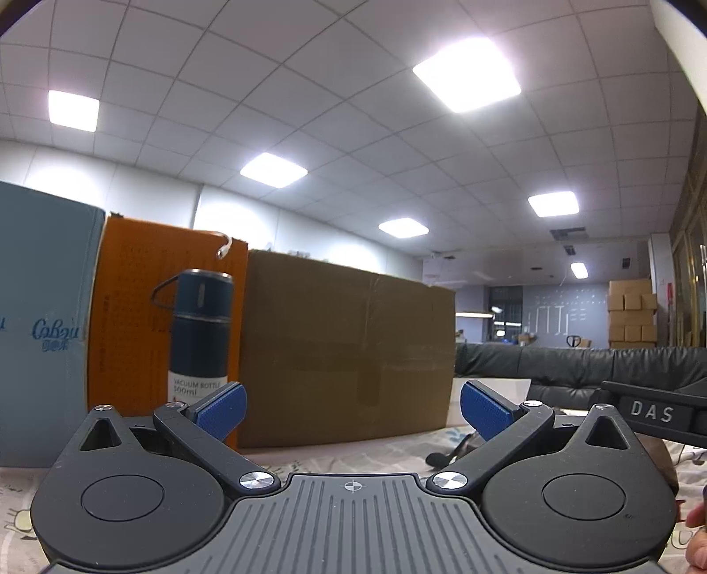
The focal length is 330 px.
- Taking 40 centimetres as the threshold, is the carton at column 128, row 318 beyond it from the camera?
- no
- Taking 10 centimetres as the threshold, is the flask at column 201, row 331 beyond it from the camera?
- yes
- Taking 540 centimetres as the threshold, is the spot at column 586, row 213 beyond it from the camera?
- no
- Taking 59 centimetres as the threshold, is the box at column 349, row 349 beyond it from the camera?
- no
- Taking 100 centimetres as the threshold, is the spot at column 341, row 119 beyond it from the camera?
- yes
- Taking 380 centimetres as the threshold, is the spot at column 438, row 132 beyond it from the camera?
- no
